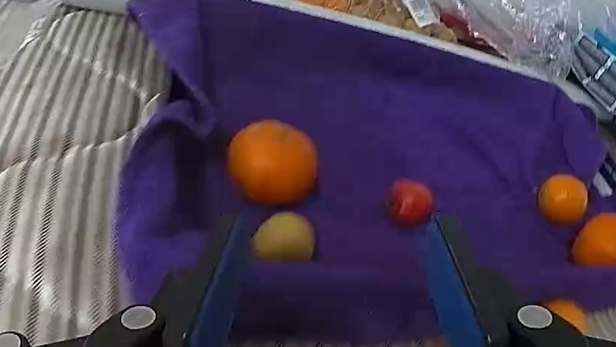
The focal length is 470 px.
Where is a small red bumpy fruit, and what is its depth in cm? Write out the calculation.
Position in the image: (409, 203)
Edges: (386, 202), (434, 202)
Size in pixels = 434 − 386 = 48 px
True size ≈ 2.5 cm
Depth = focal length × true size ÷ size in pixels = 470 × 2.5 ÷ 48 = 24.5 cm
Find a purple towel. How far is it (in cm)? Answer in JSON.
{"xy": [387, 106], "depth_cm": 32.1}
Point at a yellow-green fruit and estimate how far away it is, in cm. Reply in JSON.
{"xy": [286, 237], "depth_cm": 17.8}
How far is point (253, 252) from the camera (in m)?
0.177
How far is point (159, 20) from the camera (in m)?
0.249
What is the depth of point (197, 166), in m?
0.206
